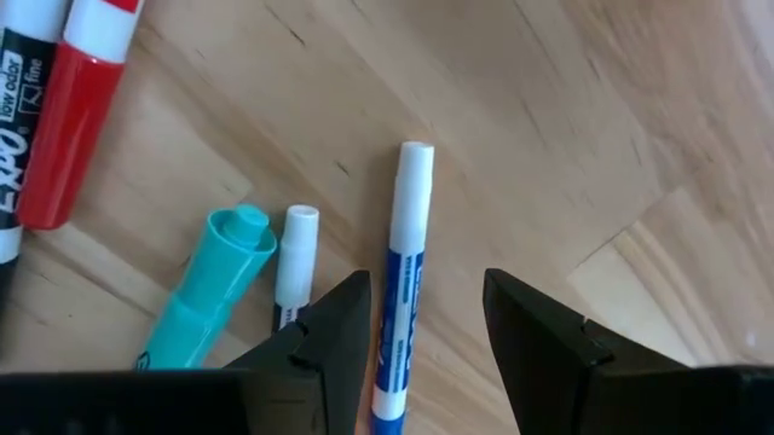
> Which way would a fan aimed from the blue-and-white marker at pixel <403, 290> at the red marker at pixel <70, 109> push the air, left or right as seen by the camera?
left
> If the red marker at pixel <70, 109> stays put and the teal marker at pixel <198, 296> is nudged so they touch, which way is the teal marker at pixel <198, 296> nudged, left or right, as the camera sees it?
left
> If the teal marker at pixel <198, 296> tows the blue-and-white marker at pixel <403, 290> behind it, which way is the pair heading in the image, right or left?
left
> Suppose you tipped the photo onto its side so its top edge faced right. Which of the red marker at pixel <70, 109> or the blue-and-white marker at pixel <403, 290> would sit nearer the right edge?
the red marker
